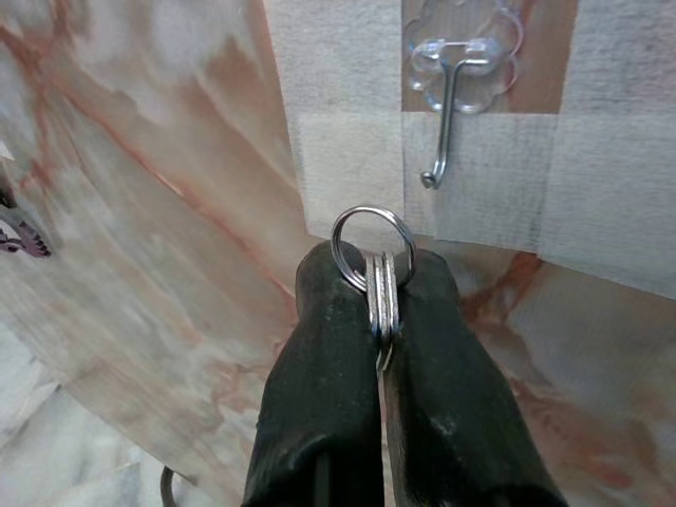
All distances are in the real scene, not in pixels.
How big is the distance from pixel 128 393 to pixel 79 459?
42.6 centimetres

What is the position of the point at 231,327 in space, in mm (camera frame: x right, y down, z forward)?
(-55, 40, 216)

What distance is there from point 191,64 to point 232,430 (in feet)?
0.95

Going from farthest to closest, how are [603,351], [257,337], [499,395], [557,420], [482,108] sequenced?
1. [257,337]
2. [557,420]
3. [603,351]
4. [482,108]
5. [499,395]

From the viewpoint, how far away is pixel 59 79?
16.3 centimetres

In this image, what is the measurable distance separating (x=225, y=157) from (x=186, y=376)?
22.0 centimetres

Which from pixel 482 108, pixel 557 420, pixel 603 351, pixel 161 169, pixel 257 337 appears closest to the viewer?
pixel 482 108

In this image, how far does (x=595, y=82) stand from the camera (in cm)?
7.4

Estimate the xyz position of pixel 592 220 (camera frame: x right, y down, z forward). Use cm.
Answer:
(5.2, -0.6, 8.8)

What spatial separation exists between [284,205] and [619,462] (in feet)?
0.43

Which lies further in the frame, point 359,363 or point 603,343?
point 603,343

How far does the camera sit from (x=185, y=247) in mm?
191

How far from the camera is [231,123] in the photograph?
0.419 ft

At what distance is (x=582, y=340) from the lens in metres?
0.11

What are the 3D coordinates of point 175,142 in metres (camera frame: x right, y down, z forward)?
(-0.057, -0.037, 0.148)

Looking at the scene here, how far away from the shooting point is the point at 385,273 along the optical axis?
0.09 meters

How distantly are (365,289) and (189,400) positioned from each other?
0.31 m

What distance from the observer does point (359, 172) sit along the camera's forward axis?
11.3 centimetres

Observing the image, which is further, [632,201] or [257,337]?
[257,337]

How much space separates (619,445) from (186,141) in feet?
0.55

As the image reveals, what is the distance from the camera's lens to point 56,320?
0.42 metres

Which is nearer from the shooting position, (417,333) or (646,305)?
(417,333)

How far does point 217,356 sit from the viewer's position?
0.25m
